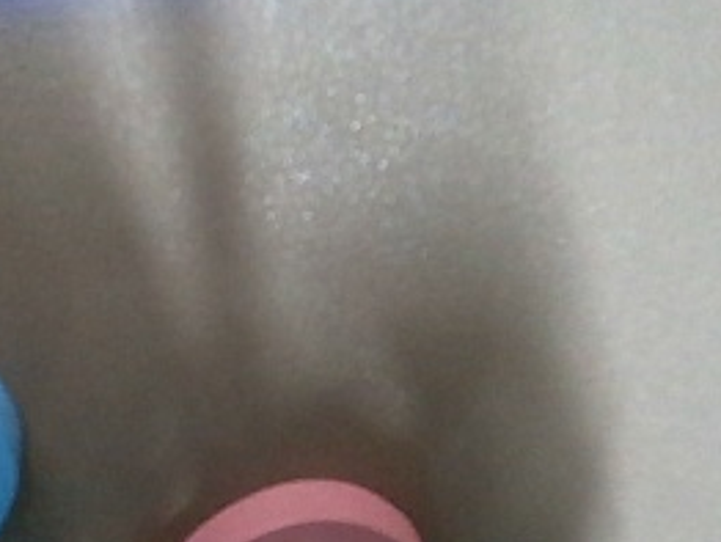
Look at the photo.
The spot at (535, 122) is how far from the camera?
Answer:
11.0 centimeters
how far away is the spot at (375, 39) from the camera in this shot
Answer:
10.4 centimeters
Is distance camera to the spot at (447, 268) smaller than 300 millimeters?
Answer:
yes
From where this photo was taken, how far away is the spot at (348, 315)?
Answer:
11.5 centimeters
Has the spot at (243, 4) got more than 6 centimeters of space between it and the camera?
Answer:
yes
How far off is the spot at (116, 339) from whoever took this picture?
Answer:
11.0 centimeters
